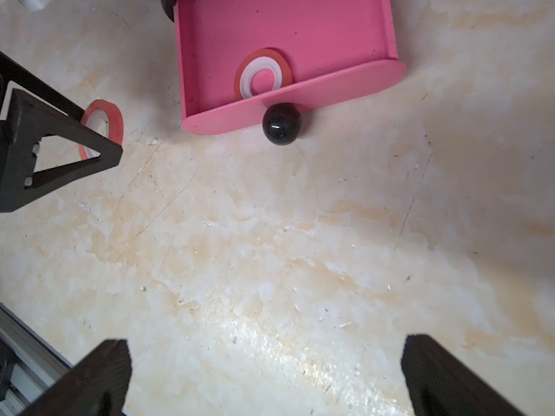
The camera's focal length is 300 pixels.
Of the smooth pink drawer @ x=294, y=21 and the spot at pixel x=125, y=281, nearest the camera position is the smooth pink drawer @ x=294, y=21.
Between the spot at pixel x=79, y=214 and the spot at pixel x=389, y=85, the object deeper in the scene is the spot at pixel x=79, y=214.
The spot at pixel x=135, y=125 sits 32.6 cm from the camera.
